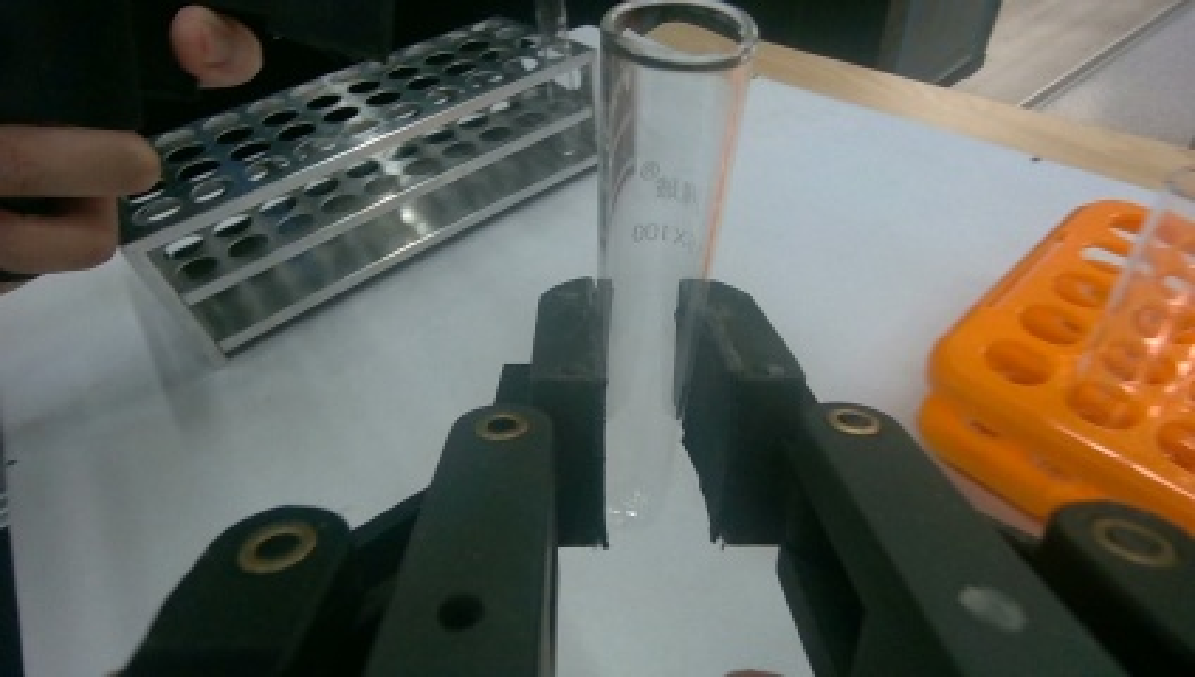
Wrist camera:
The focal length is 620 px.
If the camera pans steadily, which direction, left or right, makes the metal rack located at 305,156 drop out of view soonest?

right

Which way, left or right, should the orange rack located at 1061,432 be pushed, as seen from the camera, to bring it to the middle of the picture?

left

